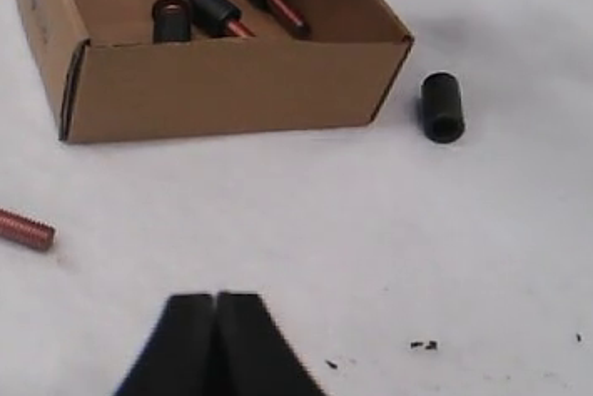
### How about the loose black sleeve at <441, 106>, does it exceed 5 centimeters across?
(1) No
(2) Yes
1

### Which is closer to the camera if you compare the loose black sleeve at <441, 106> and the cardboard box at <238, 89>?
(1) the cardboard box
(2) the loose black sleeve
1

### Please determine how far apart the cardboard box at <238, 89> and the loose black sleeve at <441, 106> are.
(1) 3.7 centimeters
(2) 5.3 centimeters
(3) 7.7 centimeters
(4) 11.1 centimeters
4

